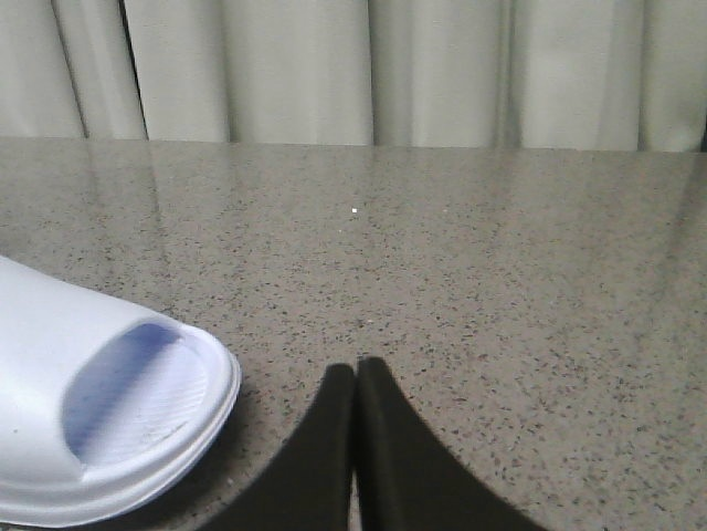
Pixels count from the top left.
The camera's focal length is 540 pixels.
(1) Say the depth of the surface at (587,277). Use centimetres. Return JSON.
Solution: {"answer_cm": 33.6}
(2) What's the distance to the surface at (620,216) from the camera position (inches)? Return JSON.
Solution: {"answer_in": 16.7}
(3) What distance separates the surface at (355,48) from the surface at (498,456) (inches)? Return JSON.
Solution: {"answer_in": 18.8}
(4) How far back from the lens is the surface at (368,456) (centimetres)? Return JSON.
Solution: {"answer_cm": 8.5}
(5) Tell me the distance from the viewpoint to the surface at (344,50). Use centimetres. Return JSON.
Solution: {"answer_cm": 57.8}
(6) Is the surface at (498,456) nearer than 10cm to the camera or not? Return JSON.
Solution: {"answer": false}
